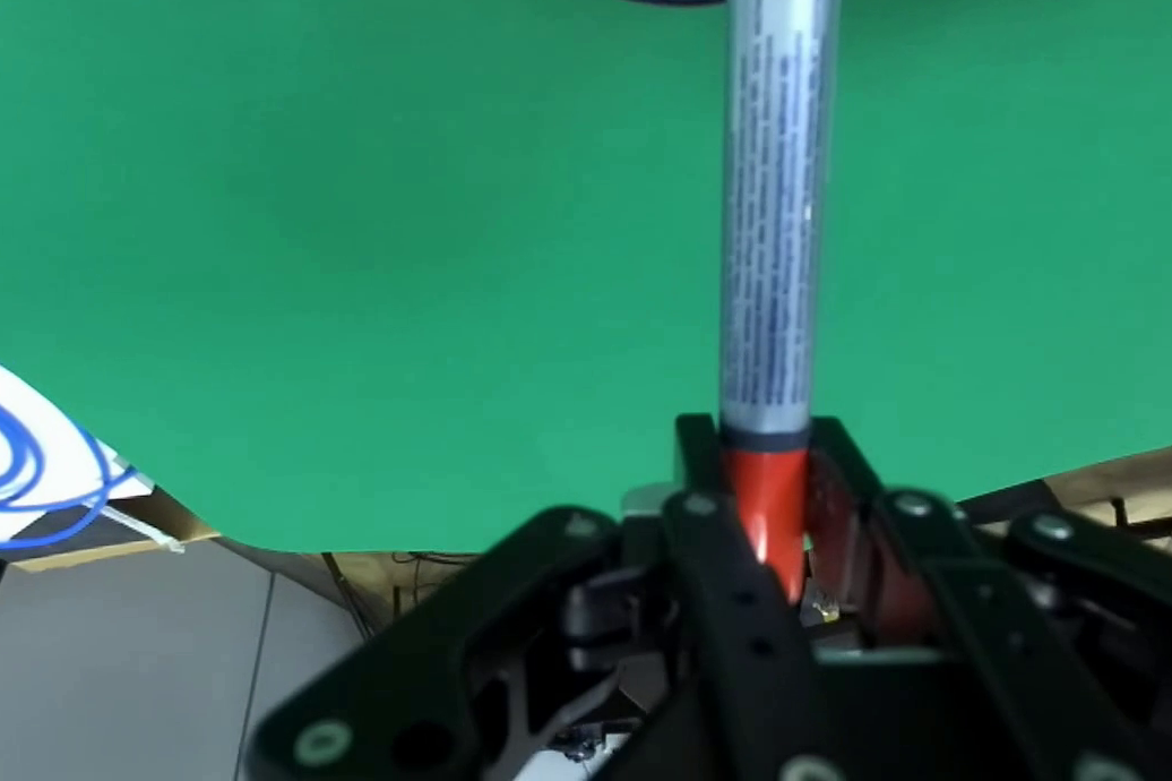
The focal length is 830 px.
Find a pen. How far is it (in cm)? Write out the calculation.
Pixel: (780, 216)
Opposite edges: (722, 281), (814, 285)
Size in the image = √((814 - 722)² + (285 - 281)²) = 92 px
Physical size ≈ 1.6 cm
Distance from the camera = focal length · physical size / size in the image = 830 · 1.6 / 92 = 14.4 cm
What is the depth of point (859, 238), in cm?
38.9
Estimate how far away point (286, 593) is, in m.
2.48
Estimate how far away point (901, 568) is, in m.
0.11
